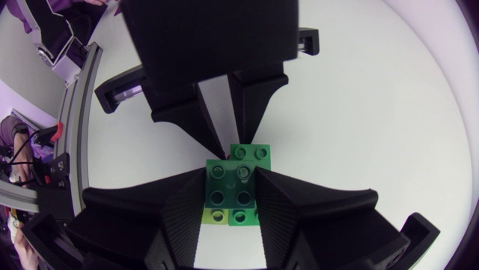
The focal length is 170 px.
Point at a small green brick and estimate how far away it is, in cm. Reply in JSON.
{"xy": [255, 153], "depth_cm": 12.8}
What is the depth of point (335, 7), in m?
0.251
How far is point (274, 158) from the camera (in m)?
0.167
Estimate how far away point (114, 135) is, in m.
0.204
